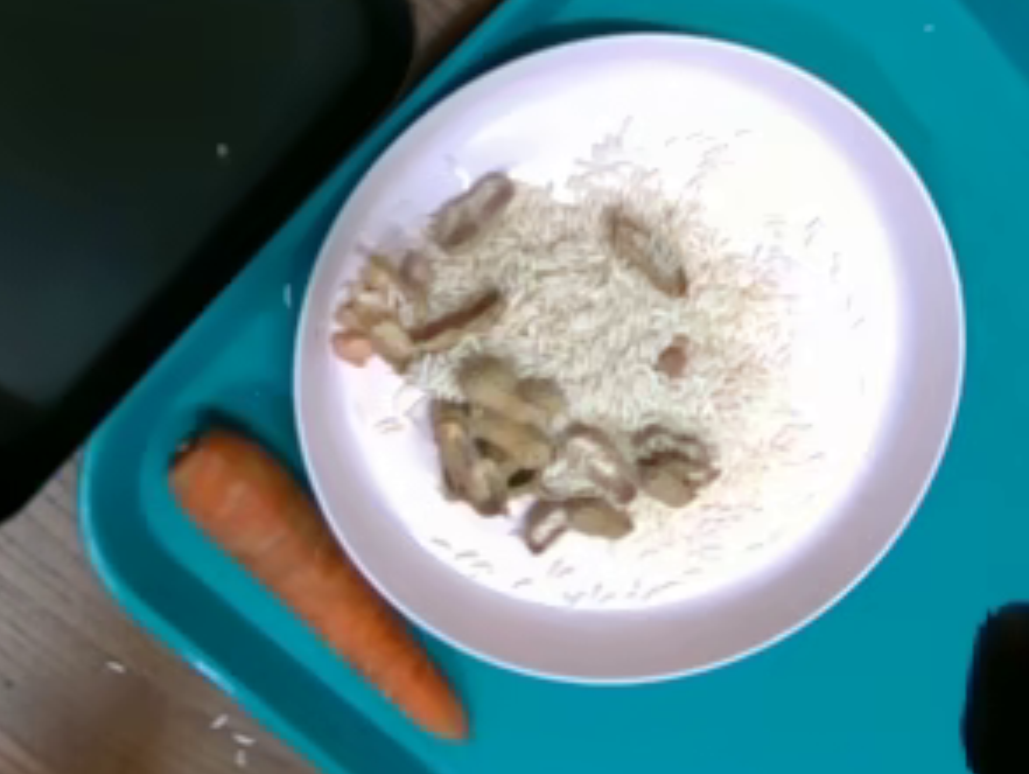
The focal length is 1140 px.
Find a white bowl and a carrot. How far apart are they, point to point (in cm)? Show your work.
White bowl: at (673, 89), depth ~ 30.9 cm
Carrot: at (243, 499), depth ~ 30.7 cm
Gap across the image ~ 16.1 cm
Depth gap = 30.9 - 30.7 = 0.2 cm
Straight-line distance = sqrt(gap across the image**2 + depth gap**2) = sqrt(16.1**2 + 0.2**2) = 16.1 cm
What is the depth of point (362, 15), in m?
0.304
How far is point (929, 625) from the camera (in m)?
0.358
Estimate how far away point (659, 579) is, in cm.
34.1
